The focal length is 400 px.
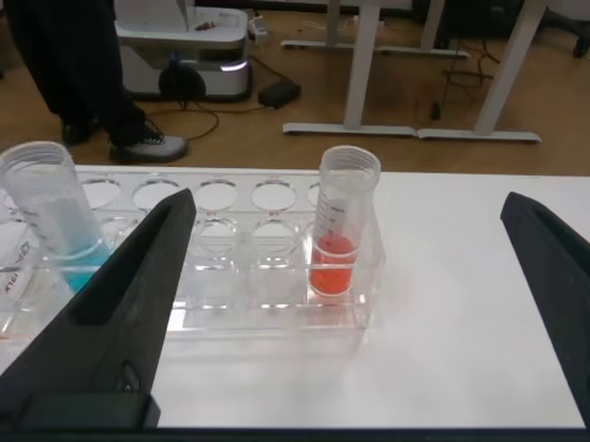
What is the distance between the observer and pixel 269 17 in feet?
9.037

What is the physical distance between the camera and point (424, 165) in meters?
1.598

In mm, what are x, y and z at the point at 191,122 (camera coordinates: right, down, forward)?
(-445, -428, 1741)

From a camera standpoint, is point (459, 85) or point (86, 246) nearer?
point (86, 246)

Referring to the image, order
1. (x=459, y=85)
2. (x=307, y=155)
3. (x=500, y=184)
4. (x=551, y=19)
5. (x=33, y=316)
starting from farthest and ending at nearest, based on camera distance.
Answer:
1. (x=551, y=19)
2. (x=459, y=85)
3. (x=307, y=155)
4. (x=500, y=184)
5. (x=33, y=316)

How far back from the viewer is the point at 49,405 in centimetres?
7.5

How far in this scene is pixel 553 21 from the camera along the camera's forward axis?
8.384ft

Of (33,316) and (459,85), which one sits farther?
(459,85)

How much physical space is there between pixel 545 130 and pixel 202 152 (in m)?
1.608

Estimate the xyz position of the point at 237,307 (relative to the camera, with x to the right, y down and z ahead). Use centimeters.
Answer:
(-3.8, 5.8, 27.0)

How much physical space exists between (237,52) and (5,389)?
1889 mm

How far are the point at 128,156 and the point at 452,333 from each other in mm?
1427

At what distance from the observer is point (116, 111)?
4.414 ft

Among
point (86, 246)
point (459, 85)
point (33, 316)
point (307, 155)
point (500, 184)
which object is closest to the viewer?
point (86, 246)

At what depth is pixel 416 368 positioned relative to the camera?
9.62 inches

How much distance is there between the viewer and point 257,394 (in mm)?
231

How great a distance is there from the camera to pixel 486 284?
0.293m

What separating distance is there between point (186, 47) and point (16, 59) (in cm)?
103.0

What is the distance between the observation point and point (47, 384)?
7.6 cm

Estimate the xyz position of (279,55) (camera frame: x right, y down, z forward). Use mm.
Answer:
(-84, -952, 2287)

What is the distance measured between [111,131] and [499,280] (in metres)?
1.390

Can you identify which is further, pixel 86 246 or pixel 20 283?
pixel 20 283

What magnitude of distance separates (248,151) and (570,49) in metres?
2.537
